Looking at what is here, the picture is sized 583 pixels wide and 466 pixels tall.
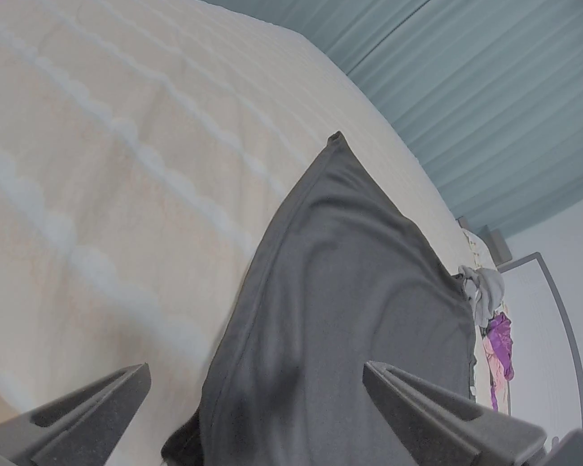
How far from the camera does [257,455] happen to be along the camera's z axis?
0.090 meters

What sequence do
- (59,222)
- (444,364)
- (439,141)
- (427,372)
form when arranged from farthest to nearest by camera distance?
(439,141) > (444,364) > (427,372) > (59,222)

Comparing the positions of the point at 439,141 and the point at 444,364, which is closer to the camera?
the point at 444,364

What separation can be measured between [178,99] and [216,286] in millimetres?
170

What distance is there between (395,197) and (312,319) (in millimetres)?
385

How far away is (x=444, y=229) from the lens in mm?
798

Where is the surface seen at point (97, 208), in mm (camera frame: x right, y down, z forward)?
(-103, -15, 99)

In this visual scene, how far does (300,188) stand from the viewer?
8.80 inches

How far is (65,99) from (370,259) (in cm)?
31.2

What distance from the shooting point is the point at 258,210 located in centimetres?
18.2

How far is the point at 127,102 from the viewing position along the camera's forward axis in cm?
14.0

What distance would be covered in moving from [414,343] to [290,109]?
35.3 cm

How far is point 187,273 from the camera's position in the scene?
121 mm

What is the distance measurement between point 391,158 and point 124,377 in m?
0.734

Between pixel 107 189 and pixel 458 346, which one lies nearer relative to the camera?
pixel 107 189

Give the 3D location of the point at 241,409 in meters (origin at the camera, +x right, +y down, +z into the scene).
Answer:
(-0.023, 0.091, 0.098)

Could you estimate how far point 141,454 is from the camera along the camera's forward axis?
0.064 m

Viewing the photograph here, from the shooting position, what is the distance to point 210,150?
177 millimetres

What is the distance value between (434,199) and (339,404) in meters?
1.029

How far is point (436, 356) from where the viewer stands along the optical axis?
294 mm

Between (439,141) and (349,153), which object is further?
(439,141)

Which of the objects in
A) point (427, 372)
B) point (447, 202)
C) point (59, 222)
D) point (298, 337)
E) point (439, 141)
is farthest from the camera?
point (447, 202)

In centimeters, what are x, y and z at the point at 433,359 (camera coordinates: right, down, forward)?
(21.0, 17.4, 28.2)
